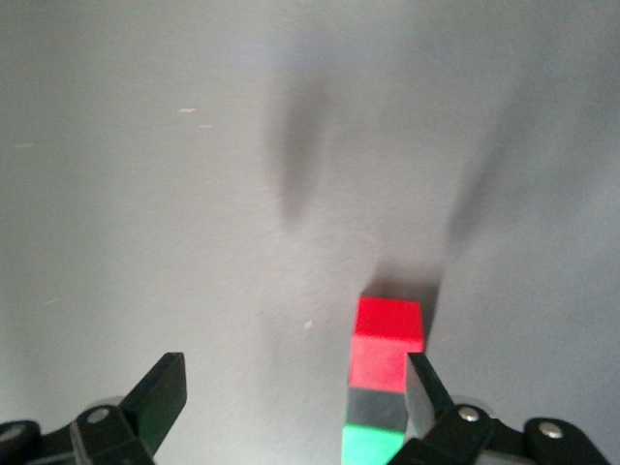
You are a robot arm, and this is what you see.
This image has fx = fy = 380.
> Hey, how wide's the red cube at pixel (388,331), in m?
0.033 metres
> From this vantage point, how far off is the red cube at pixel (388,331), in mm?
183 millimetres
